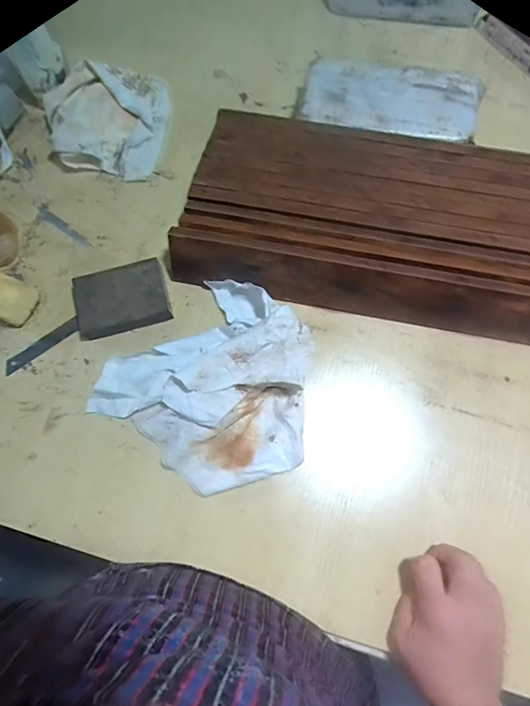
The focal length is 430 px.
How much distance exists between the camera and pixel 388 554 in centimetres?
41.6

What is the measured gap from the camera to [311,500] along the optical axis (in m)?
0.430

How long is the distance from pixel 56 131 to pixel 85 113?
44 mm

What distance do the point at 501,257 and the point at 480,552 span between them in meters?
0.297

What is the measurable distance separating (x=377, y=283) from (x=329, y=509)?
239 mm

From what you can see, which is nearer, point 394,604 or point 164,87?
point 394,604

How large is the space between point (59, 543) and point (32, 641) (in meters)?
0.255

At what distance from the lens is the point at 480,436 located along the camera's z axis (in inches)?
17.40

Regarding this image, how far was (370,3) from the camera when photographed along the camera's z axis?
585 mm

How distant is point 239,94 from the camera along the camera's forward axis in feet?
1.884

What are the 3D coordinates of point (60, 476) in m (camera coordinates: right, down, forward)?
(-0.211, 0.128, 0.440)

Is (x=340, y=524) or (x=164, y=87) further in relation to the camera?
(x=164, y=87)

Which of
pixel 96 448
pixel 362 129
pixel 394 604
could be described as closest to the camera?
pixel 394 604

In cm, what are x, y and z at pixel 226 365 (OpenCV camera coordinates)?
(-4.0, 1.2, 43.3)

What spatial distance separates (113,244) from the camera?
51.3cm

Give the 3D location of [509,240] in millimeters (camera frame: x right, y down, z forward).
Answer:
(255, -117, 443)

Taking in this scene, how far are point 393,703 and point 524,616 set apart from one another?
7.85 inches

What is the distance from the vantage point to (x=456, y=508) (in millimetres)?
426

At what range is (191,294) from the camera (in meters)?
0.497

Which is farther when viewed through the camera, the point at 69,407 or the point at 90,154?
the point at 90,154

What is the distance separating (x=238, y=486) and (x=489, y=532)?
0.827 ft

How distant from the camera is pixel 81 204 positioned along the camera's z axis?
0.519 metres

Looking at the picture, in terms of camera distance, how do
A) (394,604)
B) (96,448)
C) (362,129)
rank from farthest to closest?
(362,129)
(96,448)
(394,604)
